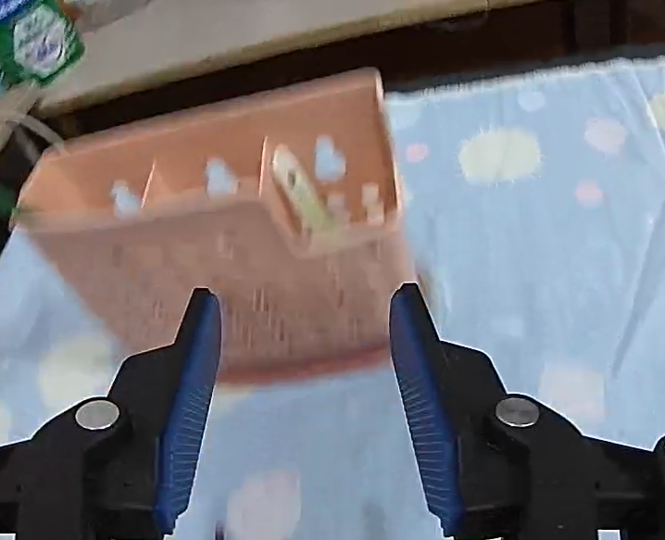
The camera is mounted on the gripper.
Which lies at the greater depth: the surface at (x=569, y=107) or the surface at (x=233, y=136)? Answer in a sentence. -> When the surface at (x=569, y=107) and the surface at (x=233, y=136) are compared by camera distance, the farther is the surface at (x=569, y=107).
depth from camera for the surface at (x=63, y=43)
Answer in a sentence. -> The surface at (x=63, y=43) appears at a camera distance of 0.677 metres.
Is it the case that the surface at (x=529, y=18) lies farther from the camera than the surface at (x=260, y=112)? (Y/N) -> Y
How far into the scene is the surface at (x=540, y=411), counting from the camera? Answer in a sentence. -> The range from the camera to the surface at (x=540, y=411) is 0.082 metres.
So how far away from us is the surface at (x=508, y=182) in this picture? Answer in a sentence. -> Measured from the camera, the surface at (x=508, y=182) is 0.376 metres away.
